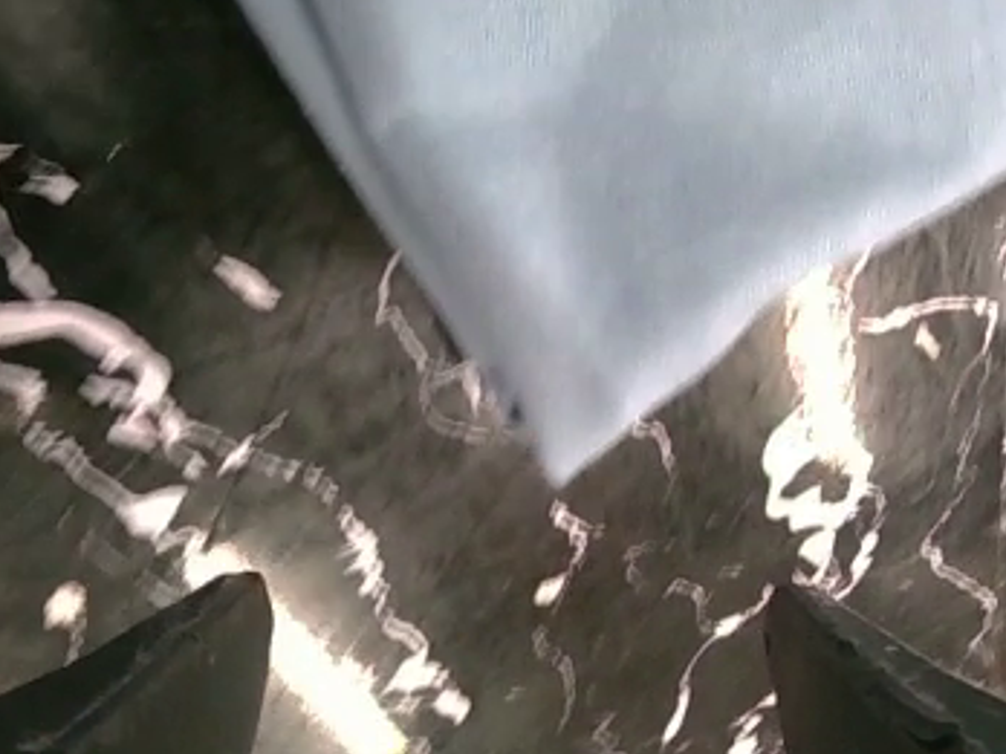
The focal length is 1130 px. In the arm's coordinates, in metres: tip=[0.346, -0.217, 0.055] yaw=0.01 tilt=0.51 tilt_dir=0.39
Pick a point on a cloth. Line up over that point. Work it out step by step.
Cloth: at (646, 36)
Spot straight below the gripper: (394, 429)
Error right in the image ≈ 0.026 m
Error up in the image ≈ 0.065 m
Image right, in the arm's axes = (cos(yaw), sin(yaw)) = (cos(0.01), sin(0.01)) = (1.000, 0.010)
Image up, in the arm's axes = (-sin(yaw), cos(yaw)) = (-0.010, 1.000)
Move = error right × image right + error up × image up = 0.026 × (1.000, 0.010) + 0.065 × (-0.010, 1.000) = (0.025, 0.065) m
Target = tip + move = (0.346, -0.217) + (0.025, 0.065) = (0.371, -0.152) m
Distance to move = √(0.025² + 0.065²) = 0.070 m
Lined up to begin with (within 0.02 m)? 0.070 ≥ 0.02, so no
